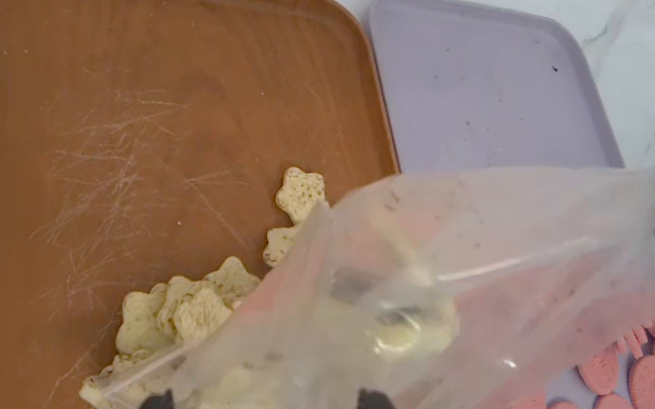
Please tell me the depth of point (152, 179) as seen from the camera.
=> That's 10.2 inches.
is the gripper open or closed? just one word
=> open
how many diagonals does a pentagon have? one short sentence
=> a pentagon has five diagonals.
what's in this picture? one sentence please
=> a clear plastic bag lies over a scratched brown tray with pale flower-shaped pieces on it, next to a light purple tray and some pink objects on a white marbled surface.
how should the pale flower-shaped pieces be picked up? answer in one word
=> gently
